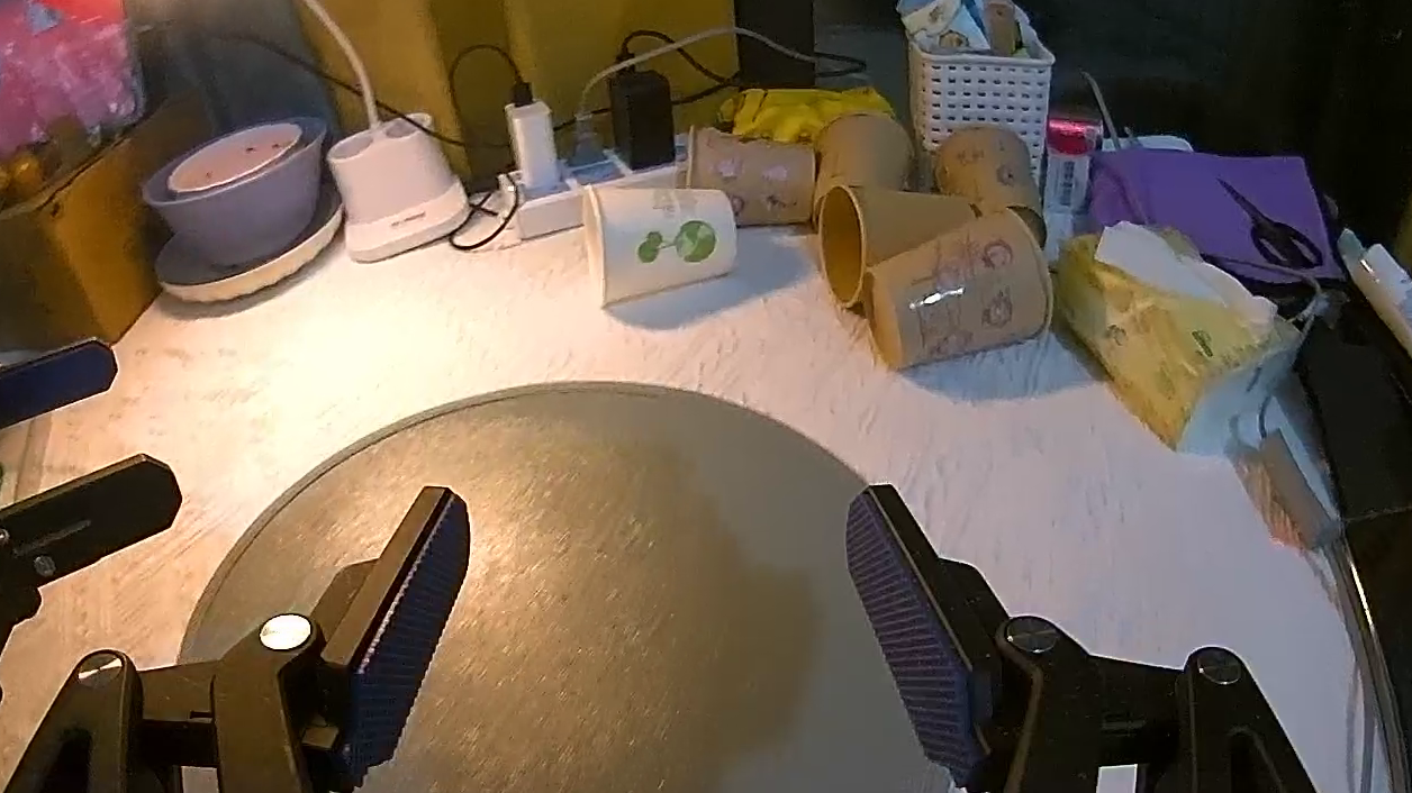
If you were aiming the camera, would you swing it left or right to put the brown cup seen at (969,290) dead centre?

right

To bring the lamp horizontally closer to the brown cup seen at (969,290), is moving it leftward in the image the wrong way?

yes

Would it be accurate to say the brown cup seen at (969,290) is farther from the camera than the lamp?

no

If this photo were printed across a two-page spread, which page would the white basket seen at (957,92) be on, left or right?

right

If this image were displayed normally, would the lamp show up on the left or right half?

left

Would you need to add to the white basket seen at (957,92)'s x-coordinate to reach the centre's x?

no

